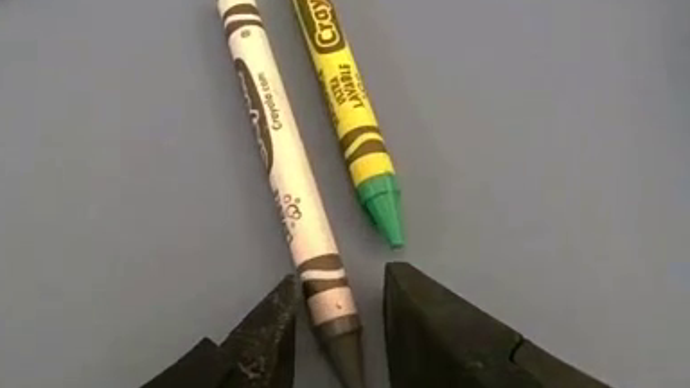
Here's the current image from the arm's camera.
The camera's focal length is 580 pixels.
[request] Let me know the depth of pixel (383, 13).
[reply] 14.3 centimeters
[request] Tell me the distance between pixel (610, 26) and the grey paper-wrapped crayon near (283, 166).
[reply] 9.9 centimeters
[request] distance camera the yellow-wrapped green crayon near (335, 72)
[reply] 12.2 centimeters
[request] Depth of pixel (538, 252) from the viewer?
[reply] 12.4 centimeters
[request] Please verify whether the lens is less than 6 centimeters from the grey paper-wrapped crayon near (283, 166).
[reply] no
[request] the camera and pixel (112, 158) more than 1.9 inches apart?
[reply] yes
